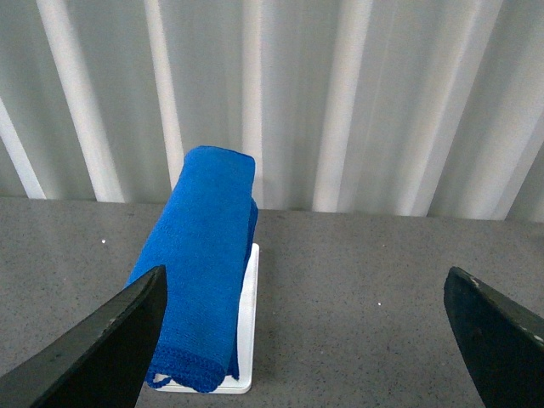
Q: Relative to the gripper, how far over to the left or right is the towel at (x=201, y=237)? Tell me briefly.
A: Something like 7.7 cm left.
Q: how far forward along the gripper's pointing direction is the towel relative to the finger tips
Tell me briefly.
A: 19.3 cm or so.
